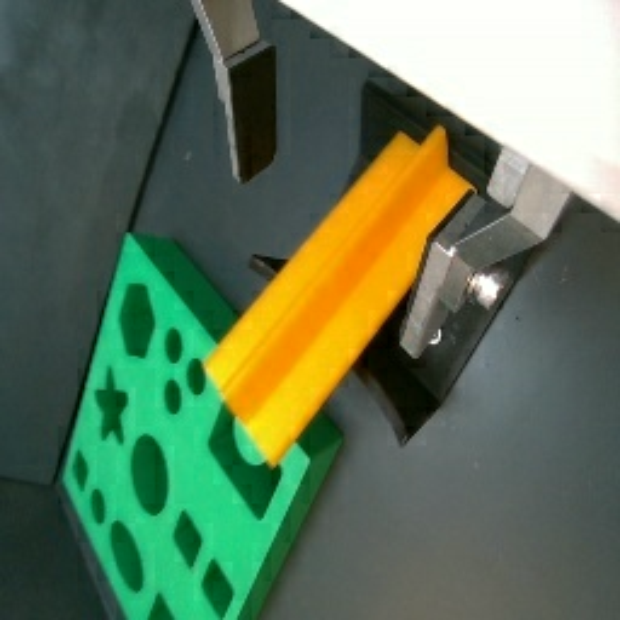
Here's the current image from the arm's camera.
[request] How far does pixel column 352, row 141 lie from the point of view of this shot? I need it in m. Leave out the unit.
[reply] 0.277
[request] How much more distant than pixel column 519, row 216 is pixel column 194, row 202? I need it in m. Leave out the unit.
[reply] 0.269
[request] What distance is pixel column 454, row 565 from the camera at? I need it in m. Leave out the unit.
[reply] 0.242
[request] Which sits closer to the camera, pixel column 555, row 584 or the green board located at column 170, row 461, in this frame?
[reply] pixel column 555, row 584
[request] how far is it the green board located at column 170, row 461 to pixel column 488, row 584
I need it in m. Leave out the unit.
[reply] 0.241
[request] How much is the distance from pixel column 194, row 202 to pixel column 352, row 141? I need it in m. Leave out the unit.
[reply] 0.166
